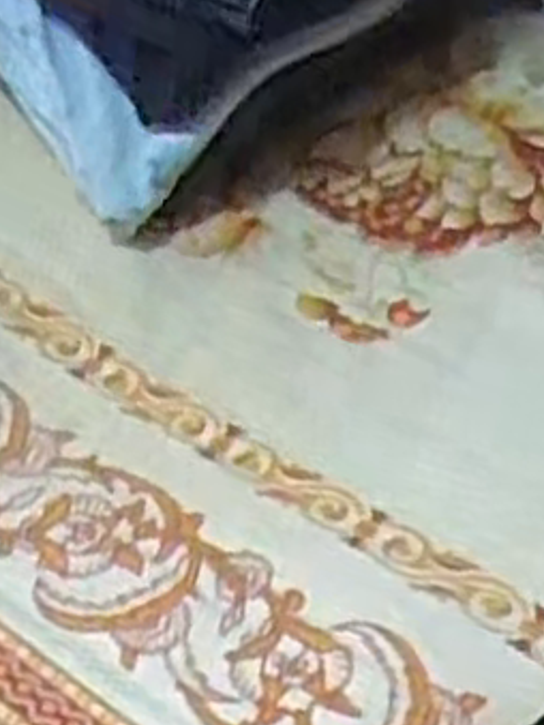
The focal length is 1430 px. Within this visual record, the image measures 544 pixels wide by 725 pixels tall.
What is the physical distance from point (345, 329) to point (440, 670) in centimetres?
20.3

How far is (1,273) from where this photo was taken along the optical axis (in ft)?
2.220

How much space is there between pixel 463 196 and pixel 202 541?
27.8 centimetres

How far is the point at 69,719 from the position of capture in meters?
0.500

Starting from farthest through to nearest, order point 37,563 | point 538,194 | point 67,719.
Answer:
point 538,194
point 37,563
point 67,719

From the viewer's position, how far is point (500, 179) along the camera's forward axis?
0.761 m

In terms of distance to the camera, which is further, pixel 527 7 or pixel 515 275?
pixel 527 7

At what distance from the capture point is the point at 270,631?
0.532 metres

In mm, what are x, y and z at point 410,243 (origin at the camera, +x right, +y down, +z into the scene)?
(71, -61, 730)

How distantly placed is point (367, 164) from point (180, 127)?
12.6cm

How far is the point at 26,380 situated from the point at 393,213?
0.723 ft

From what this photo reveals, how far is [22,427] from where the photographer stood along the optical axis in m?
0.611

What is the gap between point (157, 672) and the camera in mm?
514

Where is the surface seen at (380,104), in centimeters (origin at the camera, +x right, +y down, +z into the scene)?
(6.1, -14.5, 80.0)

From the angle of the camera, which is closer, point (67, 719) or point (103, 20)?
point (67, 719)

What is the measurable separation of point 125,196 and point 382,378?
155 millimetres

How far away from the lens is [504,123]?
31.26 inches

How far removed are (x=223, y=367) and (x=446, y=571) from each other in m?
0.146

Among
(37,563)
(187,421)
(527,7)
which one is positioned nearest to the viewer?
(37,563)

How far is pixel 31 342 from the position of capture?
25.58 inches

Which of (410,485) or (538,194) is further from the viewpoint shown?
(538,194)

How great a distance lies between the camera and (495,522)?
1.895 feet

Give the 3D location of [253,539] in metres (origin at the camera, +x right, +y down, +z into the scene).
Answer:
(-0.007, 0.069, 0.563)
